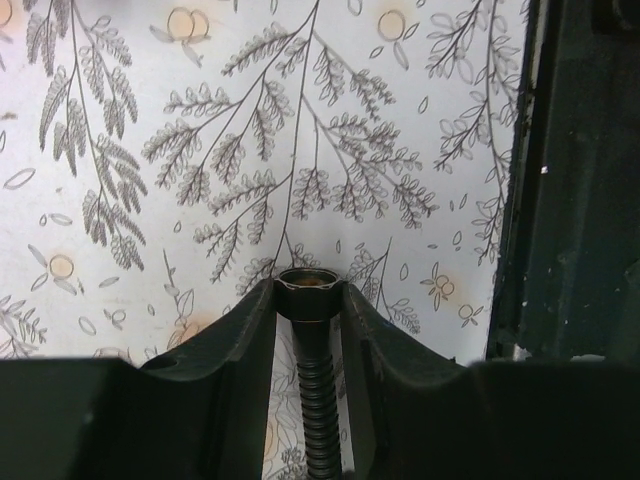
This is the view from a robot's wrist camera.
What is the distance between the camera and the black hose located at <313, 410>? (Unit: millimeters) 147
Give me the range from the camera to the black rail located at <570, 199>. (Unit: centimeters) 14.8
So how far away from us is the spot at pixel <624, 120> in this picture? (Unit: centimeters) 14.0
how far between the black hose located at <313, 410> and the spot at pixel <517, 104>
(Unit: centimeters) 13.3
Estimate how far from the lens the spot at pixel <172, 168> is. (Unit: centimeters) 14.0
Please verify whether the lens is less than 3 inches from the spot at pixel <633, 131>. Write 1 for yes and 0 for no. 0
